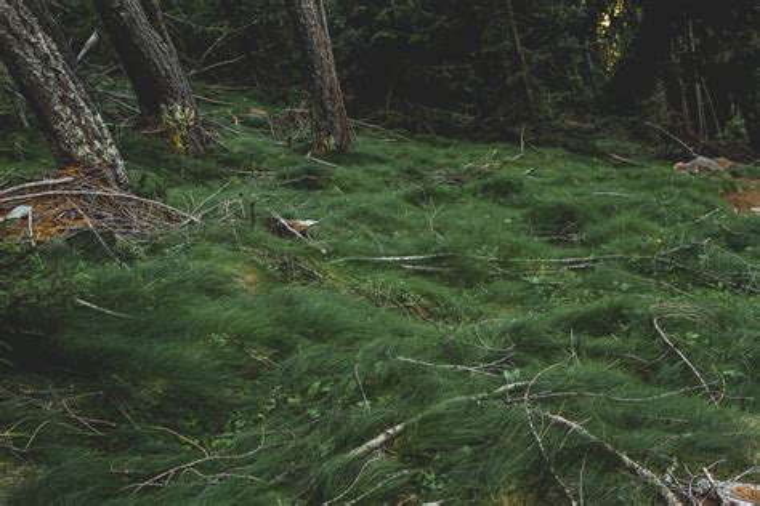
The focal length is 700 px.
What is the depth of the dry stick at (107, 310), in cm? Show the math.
Endpoints: (73, 299), (134, 319)
Actual span ≈ 30.4 cm
Apparent span = √((134 − 73)² + (319 − 299)²) = 64 px
Distance from the camera = focal length × actual span ÷ apparent span = 700 × 30.4 ÷ 64 = 332.5 cm
